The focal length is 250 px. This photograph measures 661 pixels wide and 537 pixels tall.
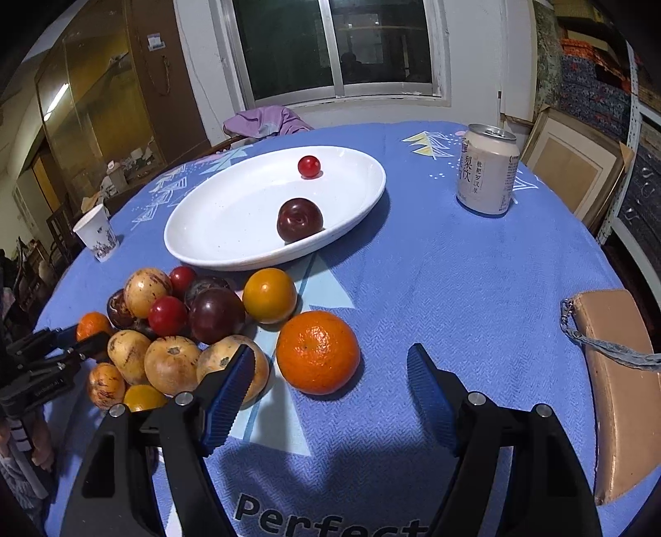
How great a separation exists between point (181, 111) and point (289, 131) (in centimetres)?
71.2

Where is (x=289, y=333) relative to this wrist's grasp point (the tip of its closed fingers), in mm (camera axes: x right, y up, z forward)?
(-23, 9, 1)

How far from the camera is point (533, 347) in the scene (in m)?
0.13

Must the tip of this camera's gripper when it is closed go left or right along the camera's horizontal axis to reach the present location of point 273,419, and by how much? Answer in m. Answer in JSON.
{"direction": "left", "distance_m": 0.036}

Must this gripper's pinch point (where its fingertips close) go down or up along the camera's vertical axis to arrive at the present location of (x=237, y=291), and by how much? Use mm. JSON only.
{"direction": "up", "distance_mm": 29}

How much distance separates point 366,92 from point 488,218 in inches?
51.10

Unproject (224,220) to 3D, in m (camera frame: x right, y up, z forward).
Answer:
(-0.131, 0.074, 0.282)

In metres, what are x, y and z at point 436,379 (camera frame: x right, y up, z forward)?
(0.039, -0.036, 0.084)

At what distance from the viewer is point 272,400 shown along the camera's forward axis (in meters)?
0.14

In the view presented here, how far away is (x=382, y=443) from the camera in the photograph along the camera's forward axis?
0.11m

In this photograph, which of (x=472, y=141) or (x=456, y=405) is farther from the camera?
(x=472, y=141)

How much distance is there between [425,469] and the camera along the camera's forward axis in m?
0.10

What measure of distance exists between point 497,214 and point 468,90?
4.066 ft

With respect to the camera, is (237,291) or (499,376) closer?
(499,376)

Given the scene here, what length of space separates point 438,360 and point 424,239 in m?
0.12

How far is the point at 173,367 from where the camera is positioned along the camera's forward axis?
127 mm

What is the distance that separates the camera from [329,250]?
0.23 m

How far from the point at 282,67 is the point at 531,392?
164.9 cm

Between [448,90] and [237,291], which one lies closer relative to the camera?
[237,291]

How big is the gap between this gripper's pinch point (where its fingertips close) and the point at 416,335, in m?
0.06

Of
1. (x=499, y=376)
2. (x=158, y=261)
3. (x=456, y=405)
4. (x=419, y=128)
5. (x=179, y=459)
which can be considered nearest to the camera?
(x=179, y=459)

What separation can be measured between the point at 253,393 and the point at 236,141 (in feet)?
4.10

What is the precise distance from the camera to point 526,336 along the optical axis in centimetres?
13.7

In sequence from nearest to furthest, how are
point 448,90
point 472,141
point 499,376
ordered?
point 499,376 < point 472,141 < point 448,90

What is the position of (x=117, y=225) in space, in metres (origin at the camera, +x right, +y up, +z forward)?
(-0.474, 0.124, 0.403)

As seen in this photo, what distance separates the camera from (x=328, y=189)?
0.29 metres

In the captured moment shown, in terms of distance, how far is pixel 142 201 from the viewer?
459mm
